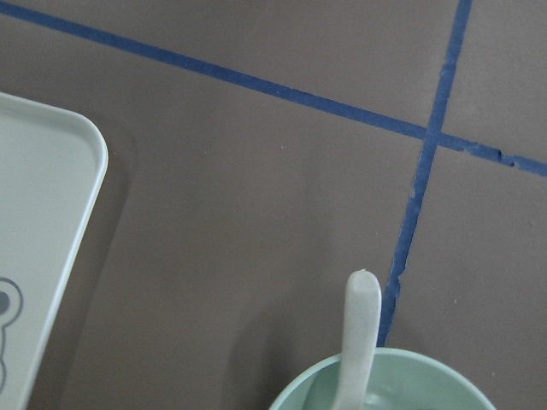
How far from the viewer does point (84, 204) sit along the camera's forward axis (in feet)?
0.897

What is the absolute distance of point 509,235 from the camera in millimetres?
270

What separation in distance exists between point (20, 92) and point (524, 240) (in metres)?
0.375

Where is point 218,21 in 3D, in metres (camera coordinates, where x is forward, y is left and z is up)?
(0.303, 0.042, 0.141)

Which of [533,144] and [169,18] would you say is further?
[169,18]

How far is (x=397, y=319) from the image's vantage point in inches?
10.28

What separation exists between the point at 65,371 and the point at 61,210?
10.6cm

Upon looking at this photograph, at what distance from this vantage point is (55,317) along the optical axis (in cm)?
26.1

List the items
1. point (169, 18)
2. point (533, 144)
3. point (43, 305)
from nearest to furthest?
point (43, 305) < point (533, 144) < point (169, 18)

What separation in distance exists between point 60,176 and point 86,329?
4.20 inches

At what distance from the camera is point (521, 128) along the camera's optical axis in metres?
0.284

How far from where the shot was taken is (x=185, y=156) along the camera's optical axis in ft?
0.926

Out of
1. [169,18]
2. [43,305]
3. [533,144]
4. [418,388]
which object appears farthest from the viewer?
[169,18]

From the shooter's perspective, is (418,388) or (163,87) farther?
(163,87)

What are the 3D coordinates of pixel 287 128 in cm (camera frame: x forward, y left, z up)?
(28.6, -1.0, 5.6)

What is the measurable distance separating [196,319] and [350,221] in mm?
123

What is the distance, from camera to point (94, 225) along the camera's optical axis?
0.894 feet

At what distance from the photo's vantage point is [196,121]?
0.942 ft

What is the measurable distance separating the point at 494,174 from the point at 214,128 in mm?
200

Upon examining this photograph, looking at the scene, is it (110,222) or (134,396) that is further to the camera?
(110,222)

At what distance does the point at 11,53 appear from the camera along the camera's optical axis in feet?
0.982

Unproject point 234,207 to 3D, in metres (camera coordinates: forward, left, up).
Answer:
(0.275, 0.027, -0.001)

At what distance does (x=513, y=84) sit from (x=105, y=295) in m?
0.326
